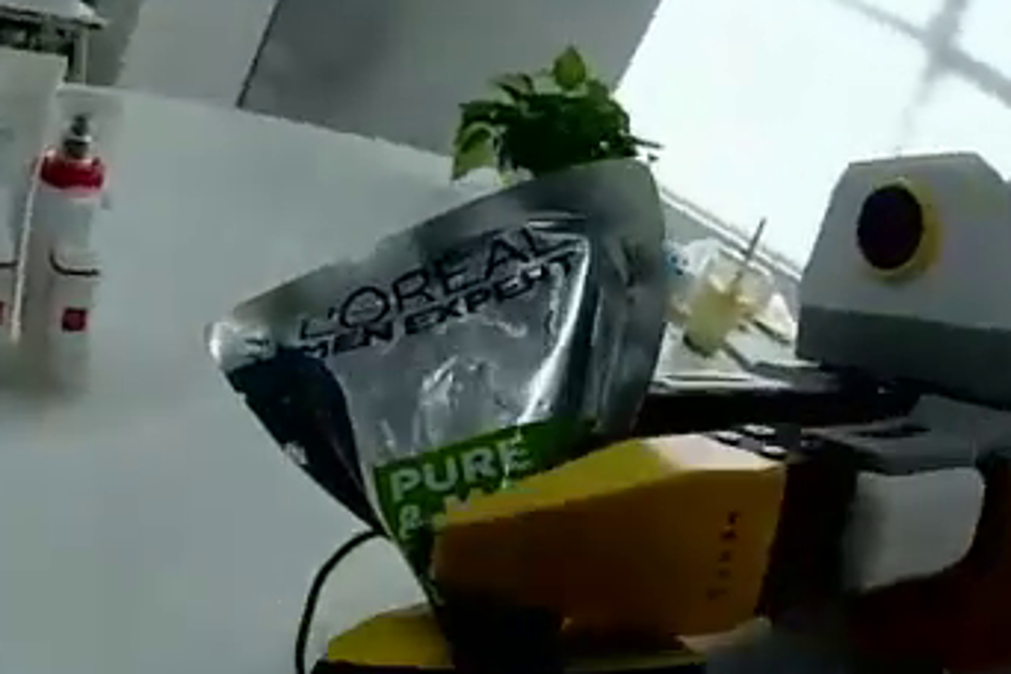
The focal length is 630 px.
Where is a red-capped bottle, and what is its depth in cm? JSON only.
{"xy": [75, 232], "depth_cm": 28.2}
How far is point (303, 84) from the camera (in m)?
3.243
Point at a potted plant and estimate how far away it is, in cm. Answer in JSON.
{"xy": [548, 116], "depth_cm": 110.5}
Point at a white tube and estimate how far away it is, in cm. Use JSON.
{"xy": [7, 223], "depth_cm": 25.1}
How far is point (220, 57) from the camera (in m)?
2.565
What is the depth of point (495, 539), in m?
0.077
